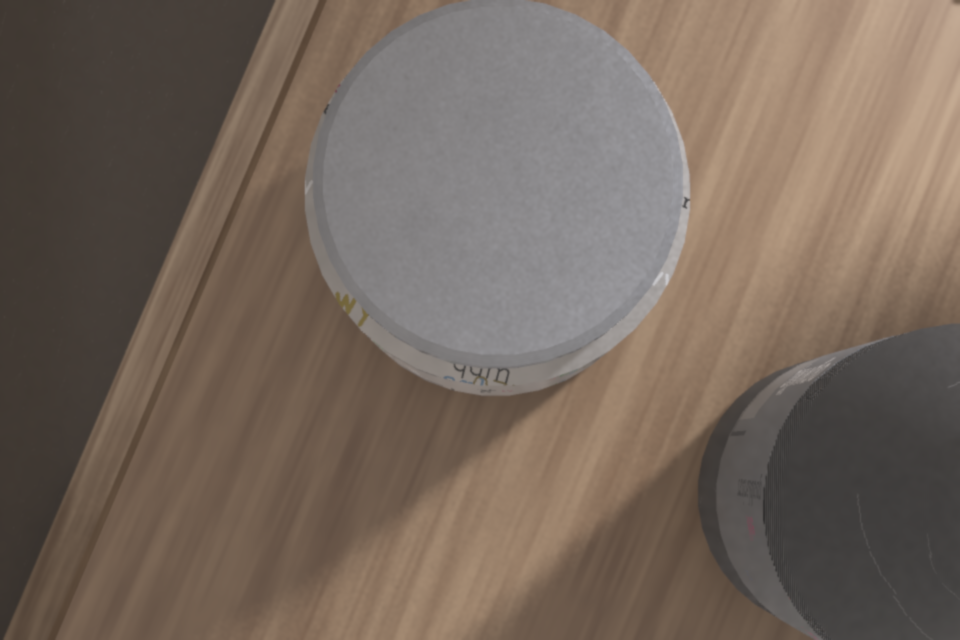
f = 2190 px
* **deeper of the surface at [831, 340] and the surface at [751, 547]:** The surface at [831, 340].
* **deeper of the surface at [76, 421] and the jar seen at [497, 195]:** The surface at [76, 421].
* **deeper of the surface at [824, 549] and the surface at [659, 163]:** The surface at [659, 163].
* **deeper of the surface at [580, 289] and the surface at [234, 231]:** The surface at [234, 231].
